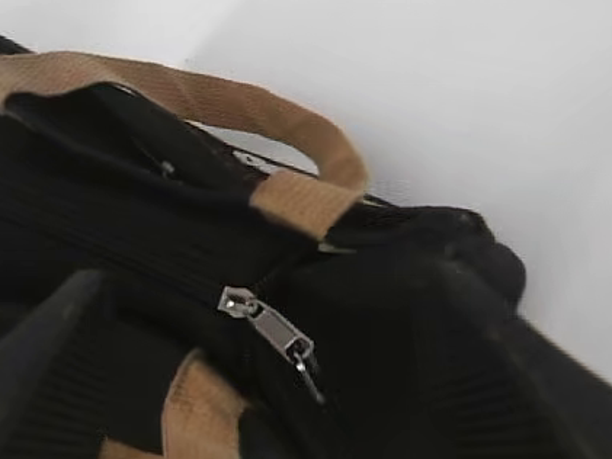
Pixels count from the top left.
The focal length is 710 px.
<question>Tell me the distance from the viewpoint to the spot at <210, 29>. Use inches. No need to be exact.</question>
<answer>Maybe 17 inches.</answer>
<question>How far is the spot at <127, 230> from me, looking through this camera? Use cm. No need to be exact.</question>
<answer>24 centimeters.</answer>
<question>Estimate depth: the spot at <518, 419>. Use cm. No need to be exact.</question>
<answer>About 8 centimeters from the camera.</answer>
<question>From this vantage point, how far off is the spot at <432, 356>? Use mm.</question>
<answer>Around 113 millimeters.</answer>
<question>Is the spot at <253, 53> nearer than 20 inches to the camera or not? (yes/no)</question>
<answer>yes</answer>
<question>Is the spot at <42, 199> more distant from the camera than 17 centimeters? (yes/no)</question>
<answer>yes</answer>
